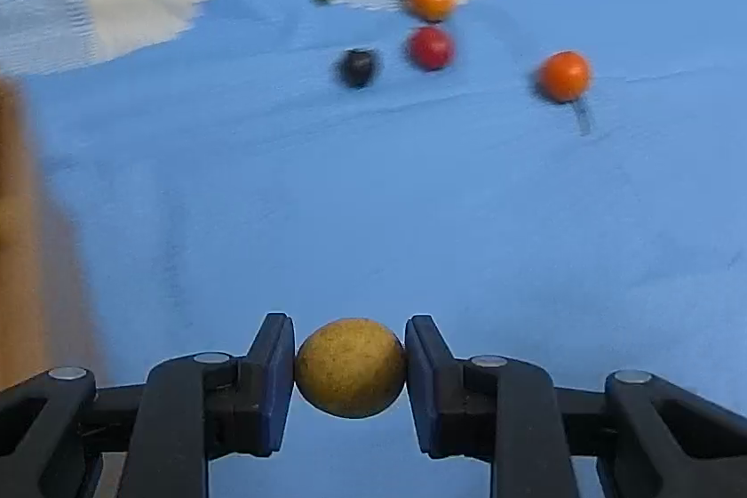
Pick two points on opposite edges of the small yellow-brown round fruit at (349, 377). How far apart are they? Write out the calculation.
Physical size ~ 2.1 cm
Opposite edges: (349, 318), (349, 418)
Size in pixels = 418 - 318 = 100 px
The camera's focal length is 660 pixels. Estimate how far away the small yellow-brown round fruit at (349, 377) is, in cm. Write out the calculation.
Depth = focal length * physical size / size in pixels = 660 * 2.1 / 100 = 13.9 cm
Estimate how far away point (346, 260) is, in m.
0.383
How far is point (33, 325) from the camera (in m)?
0.212
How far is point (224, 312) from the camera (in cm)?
35.8
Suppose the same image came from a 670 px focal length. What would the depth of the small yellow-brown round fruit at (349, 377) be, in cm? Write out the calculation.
Depth = focal length * physical size / size in pixels = 670 * 2.1 / 100 = 14.1 cm
